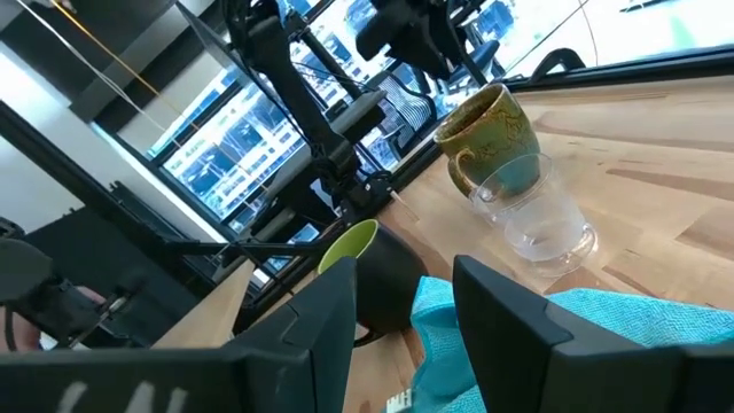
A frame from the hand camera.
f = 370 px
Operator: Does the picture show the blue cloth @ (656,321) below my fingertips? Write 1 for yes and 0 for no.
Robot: 1
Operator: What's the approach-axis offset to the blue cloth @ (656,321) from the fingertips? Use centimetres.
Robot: about 7.7 centimetres
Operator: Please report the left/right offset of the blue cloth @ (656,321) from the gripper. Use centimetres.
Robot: 14.8 centimetres right
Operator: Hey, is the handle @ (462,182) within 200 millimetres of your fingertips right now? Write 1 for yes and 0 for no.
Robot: 0
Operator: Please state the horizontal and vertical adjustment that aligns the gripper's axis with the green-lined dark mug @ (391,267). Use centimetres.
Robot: 0.6 centimetres right and 13.3 centimetres down
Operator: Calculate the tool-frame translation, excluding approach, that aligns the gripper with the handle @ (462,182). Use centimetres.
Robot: 8.5 centimetres right and 6.2 centimetres down
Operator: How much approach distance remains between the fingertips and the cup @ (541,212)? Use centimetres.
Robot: about 18.8 centimetres
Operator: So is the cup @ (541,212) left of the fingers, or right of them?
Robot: right
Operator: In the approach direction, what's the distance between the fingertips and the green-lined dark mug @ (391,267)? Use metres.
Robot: about 0.235 metres
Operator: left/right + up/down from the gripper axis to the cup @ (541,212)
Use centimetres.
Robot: 12.6 centimetres right and 5.5 centimetres down
